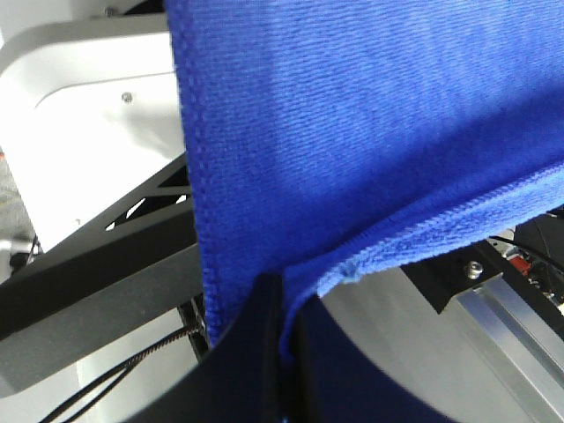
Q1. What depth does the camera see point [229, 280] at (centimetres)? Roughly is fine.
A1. roughly 12 cm

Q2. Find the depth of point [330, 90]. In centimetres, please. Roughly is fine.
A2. roughly 12 cm

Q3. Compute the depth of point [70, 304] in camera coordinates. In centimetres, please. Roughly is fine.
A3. roughly 22 cm

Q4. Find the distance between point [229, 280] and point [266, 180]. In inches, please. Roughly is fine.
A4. roughly 1 in

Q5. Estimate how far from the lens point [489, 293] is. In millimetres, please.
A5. roughly 266 mm

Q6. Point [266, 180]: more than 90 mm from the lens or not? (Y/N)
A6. Y

